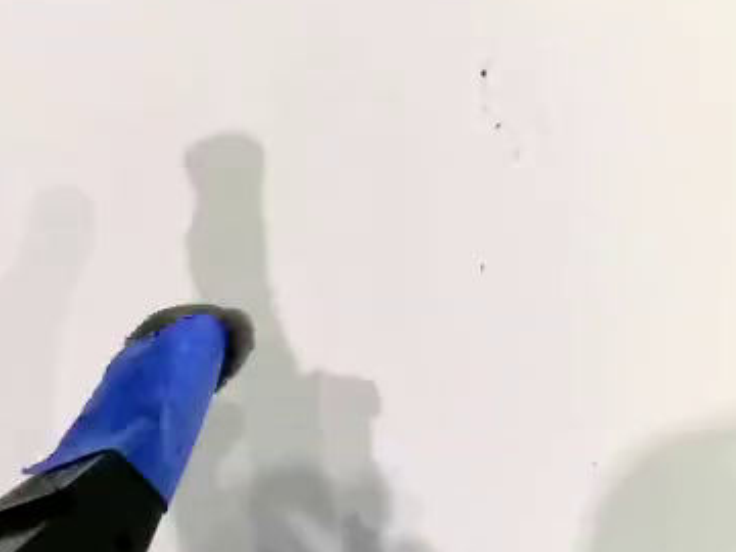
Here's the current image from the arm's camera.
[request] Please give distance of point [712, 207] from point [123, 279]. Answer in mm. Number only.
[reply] 120
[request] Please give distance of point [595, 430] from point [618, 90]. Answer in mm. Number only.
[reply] 57
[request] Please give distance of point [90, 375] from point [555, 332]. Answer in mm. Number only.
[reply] 104
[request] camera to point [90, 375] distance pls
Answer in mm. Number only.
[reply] 205
